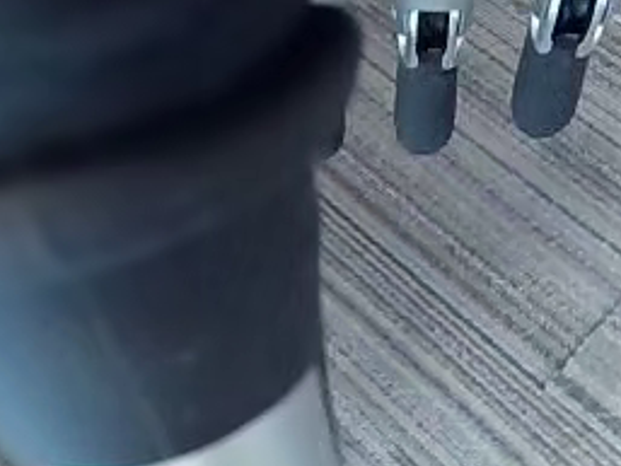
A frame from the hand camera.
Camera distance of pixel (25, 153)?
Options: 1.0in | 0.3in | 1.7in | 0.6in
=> 1.7in
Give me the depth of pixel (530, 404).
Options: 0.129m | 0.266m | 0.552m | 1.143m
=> 0.552m
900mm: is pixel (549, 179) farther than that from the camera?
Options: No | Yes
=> No
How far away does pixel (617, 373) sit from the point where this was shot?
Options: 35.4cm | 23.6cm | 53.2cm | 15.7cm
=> 53.2cm
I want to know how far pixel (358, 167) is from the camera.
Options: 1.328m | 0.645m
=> 0.645m
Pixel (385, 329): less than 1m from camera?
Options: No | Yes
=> Yes
